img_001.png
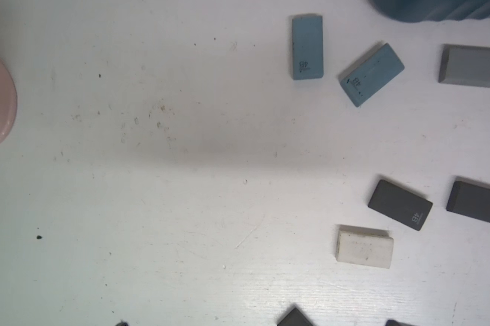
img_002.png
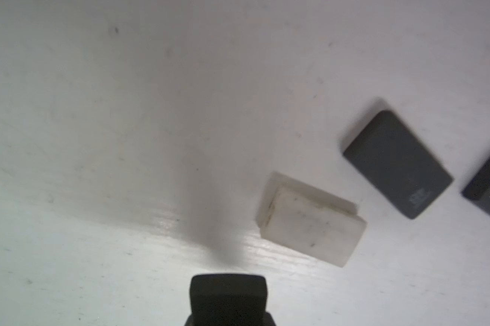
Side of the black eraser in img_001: right.
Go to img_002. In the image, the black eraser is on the right.
